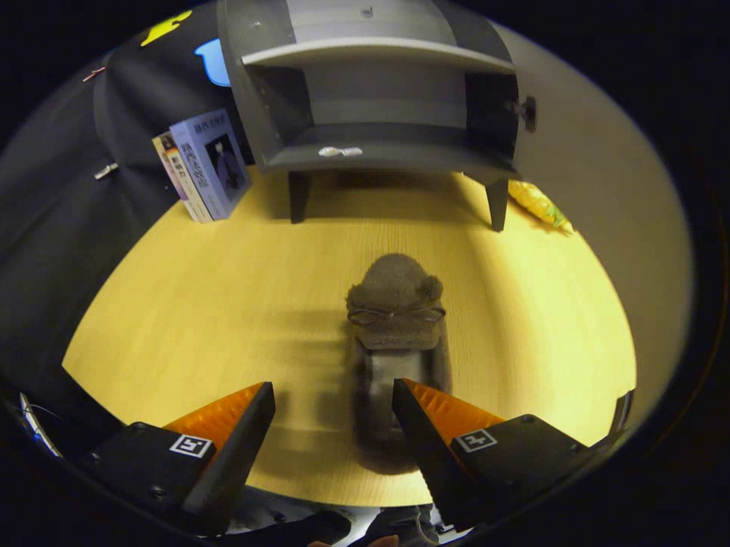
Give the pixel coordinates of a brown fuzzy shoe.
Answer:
[398, 334]

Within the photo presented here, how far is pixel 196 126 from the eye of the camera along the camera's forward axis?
272 millimetres

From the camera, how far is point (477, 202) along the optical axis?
0.41 metres

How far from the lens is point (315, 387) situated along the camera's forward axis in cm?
20.0

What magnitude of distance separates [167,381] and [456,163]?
1.477 ft

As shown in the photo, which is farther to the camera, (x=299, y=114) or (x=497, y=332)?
(x=299, y=114)

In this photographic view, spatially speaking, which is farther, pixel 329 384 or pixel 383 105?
pixel 383 105

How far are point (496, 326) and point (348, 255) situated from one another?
20.5cm

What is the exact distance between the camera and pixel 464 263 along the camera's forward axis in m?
0.30

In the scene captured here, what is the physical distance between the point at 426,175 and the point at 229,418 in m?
0.55

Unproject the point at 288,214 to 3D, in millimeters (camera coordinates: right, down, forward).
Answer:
(-129, -118, 406)

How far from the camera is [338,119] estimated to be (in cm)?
46.2

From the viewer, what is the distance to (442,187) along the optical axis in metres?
0.45

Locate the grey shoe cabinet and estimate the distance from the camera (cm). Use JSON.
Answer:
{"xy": [372, 99], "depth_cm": 41.9}

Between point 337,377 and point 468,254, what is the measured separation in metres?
0.24

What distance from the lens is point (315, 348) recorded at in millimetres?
229

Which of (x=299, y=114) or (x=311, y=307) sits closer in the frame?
(x=311, y=307)

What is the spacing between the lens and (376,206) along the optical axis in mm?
404

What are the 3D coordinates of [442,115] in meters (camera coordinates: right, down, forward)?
(0.187, -0.405, 0.430)

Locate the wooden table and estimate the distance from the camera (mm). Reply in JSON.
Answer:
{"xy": [205, 304], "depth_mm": 275}

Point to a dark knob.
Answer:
(528, 112)
